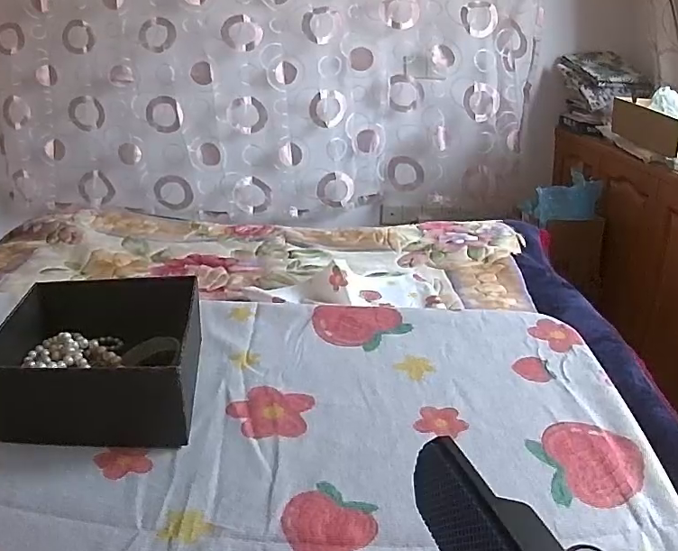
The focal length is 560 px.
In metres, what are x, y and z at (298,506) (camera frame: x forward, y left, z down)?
(0.271, 0.016, 0.119)

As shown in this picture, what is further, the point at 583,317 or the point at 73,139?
the point at 73,139

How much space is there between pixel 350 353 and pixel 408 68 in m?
1.851

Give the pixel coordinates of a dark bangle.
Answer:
[153, 351]

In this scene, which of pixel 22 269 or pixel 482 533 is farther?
pixel 22 269

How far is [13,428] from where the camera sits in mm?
284

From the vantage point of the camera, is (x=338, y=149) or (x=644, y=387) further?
(x=338, y=149)

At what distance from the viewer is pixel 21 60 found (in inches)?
73.94

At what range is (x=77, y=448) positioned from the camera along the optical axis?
0.293 metres

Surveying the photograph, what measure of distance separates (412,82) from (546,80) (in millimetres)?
583

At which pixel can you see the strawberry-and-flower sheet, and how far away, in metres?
(248, 547), 0.243 metres

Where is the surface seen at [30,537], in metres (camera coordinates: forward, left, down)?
(0.225, 0.148, 0.135)

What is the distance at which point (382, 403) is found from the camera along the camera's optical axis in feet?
1.181

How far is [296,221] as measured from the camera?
2.252 metres

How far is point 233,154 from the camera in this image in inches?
83.82

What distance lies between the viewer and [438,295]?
1167 millimetres

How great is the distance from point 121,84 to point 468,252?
1488mm

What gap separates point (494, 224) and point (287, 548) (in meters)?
1.339

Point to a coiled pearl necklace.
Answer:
[72,351]

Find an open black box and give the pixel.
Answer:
(95,394)

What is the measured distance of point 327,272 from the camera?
3.817 feet
